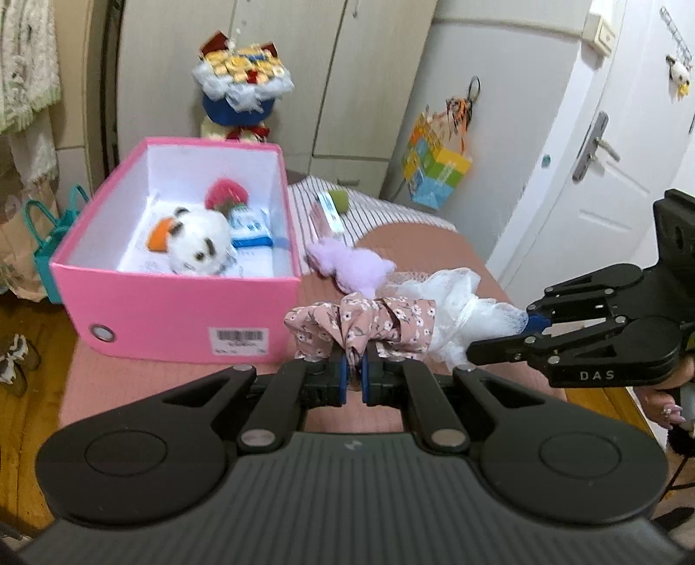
The photo places the spot at pixel [480, 69] at a depth of 0.811 m.
The distance from the camera to the spot at pixel [207, 54] is 0.637 m.
Between the spot at pixel [119, 164] and the spot at pixel [554, 171], the one more in the foreground is the spot at pixel [554, 171].
Looking through the camera, the spot at pixel [189, 97] is about 0.826 m away.
Between the spot at pixel [412, 192] and the spot at pixel [192, 403], the nearer to the camera turns out to be the spot at pixel [192, 403].
The distance from the spot at pixel [554, 171] to the spot at pixel [207, 54] is 0.948 m.
